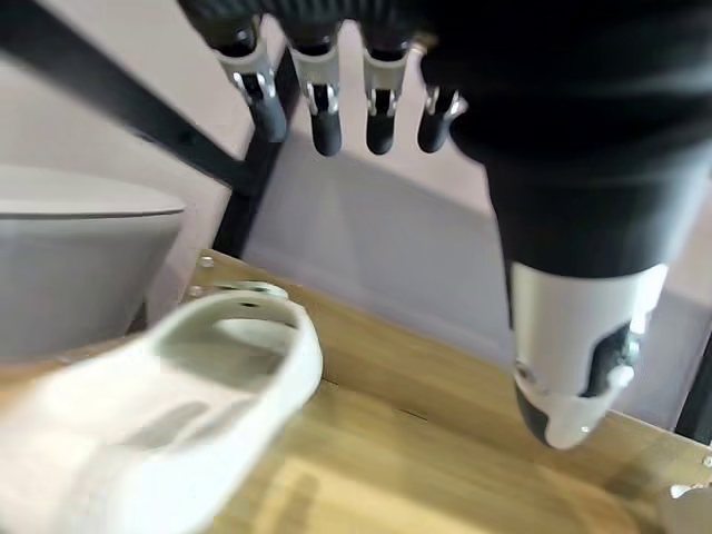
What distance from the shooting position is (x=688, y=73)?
44mm

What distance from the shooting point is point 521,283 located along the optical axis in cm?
7.6

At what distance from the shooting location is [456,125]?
6.5cm

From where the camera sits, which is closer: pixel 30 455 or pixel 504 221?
pixel 504 221

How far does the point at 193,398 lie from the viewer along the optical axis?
184 mm

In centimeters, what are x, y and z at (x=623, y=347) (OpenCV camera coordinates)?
(5.6, 1.3, 7.5)

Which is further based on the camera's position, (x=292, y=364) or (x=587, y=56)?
(x=292, y=364)

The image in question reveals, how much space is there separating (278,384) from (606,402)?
149 millimetres

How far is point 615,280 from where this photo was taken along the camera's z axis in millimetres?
65

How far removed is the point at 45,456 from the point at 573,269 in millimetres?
159

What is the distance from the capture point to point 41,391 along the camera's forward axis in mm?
140

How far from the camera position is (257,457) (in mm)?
196

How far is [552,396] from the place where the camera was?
8.8 cm

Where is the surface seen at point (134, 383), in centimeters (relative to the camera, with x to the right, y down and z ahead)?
(-11.5, 4.8, 17.5)

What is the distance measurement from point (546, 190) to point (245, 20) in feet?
0.28

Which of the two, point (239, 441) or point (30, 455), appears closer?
point (30, 455)

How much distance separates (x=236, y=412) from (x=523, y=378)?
5.50 inches
